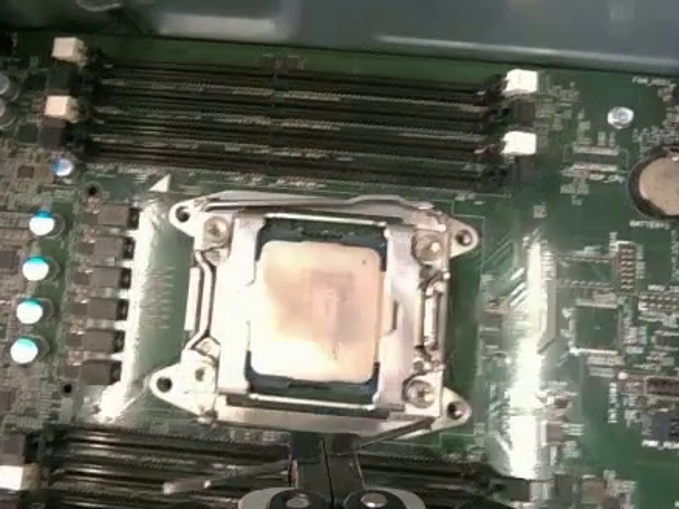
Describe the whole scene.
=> A green computer motherboard is seen from above, with a processor held in a metal socket frame near the middle. Rows of dark memory slots run above and below the socket, and a round battery sits at the right edge. The dark tips of a gripper reach in from the bottom, near the socket.
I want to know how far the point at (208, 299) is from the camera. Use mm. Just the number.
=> 196
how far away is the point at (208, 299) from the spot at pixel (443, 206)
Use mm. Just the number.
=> 84
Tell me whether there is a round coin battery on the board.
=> Yes, at the right edge.
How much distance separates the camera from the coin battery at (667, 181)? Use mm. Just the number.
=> 210
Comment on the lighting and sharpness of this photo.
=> The photo is somewhat soft, with bright glare on parts of the board and on the shiny metal.
